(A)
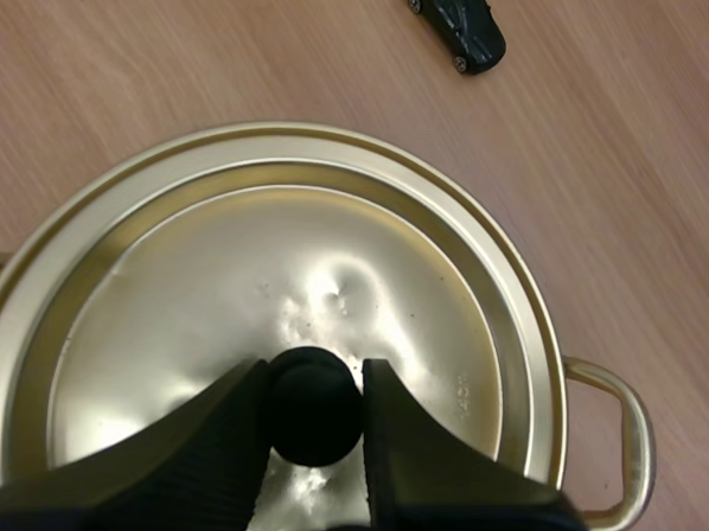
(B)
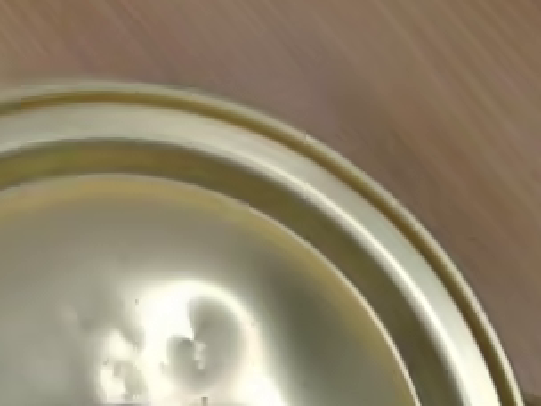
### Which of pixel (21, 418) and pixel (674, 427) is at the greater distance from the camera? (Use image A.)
pixel (674, 427)

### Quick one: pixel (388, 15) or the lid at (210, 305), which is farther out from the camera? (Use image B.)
pixel (388, 15)

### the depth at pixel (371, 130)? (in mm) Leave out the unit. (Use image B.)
247

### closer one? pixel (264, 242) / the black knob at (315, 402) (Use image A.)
black knob at (315, 402)

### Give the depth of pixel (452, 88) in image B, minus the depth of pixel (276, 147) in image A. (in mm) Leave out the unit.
123

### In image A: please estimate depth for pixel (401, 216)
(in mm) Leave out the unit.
149

